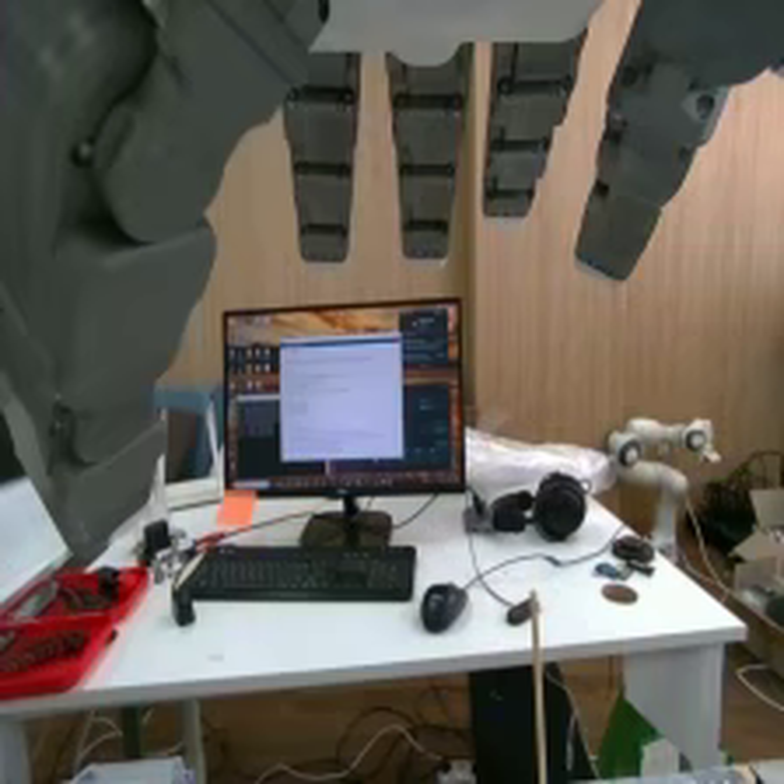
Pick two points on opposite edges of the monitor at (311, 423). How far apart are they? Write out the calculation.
Actual size: about 52.5 cm
Opposite edges: (227, 426), (465, 418)
Size in pixels = sqrt((465 - 227)^2 + (426 - 418)^2) = 238 px
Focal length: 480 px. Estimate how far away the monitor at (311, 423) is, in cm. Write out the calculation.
Depth = focal length * actual size / size in pixels = 480 * 52.5 / 238 = 105.9 cm
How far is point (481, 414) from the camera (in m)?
2.258
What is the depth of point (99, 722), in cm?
160.8
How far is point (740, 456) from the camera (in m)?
2.812
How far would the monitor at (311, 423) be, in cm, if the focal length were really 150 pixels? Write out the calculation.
Depth = focal length * actual size / size in pixels = 150 * 52.5 / 238 = 33.1 cm
